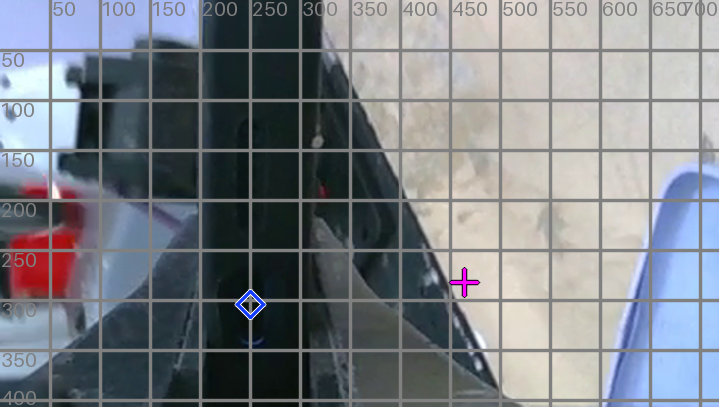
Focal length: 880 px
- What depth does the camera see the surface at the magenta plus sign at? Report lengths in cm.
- The camera sees the surface at the magenta plus sign at a depth of 41.9cm.
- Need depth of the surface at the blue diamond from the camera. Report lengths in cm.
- The z-distance from the camera to the surface at the blue diamond is 9.4cm.
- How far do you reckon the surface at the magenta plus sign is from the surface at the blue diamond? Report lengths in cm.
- The Euclidean distance from the surface at the magenta plus sign to the surface at the blue diamond measures 33.2cm.
